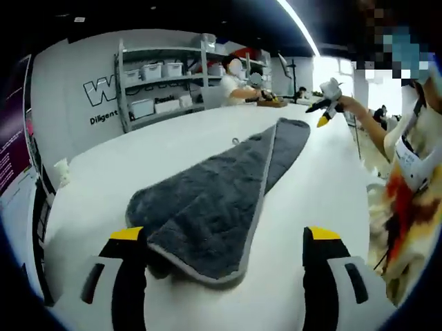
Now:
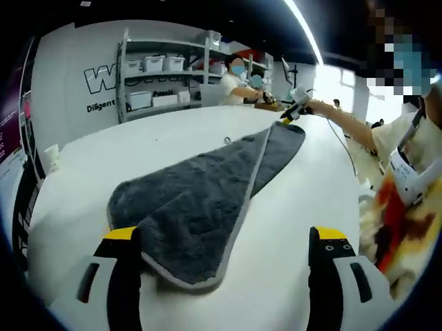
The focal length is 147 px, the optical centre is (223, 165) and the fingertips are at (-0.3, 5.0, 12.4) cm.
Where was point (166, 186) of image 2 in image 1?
[183, 190]
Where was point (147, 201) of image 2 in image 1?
[165, 206]
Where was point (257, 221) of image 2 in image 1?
[272, 216]
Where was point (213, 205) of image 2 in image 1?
[229, 204]
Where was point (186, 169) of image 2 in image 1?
[199, 172]
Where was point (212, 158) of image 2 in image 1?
[224, 160]
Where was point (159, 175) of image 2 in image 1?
[172, 181]
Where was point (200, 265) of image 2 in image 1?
[222, 261]
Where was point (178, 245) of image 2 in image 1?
[200, 245]
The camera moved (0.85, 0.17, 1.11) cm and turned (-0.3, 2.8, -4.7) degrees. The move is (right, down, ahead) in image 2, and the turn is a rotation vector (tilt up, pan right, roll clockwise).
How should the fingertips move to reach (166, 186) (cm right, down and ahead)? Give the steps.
Match in image 1: (183, 190)
Lens distortion: small
With the camera's turn undone = (183, 190) rotated by (0.3, -2.8, 4.7) degrees = (173, 186)
Parallax in x = 173 - 166 = 7 px, too small to triangulate
Depth ≈ 23.9 cm
Right of the camera ≈ -9.9 cm
Down from the camera ≈ 3.7 cm
From the fingertips = (right, down, depth) - fingertips = (-9.9, 3.7, 23.9) - (-0.3, 5.0, 12.4) = (-9.6, -1.3, 11.5) cm
Is that point where the fingertips would close? no
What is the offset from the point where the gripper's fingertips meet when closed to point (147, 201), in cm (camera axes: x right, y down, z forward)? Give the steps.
Match in image 1: (165, 206)
Lens distortion: too large to triangulate
Depth ≈ 20.3 cm
Right of the camera ≈ -12.0 cm
Down from the camera ≈ 5.6 cm
From the fingertips = (right, down, depth) - fingertips = (-12.0, 5.6, 20.3) - (-0.3, 5.0, 12.4) = (-11.7, 0.6, 7.9) cm
Is that point where the fingertips would close? no
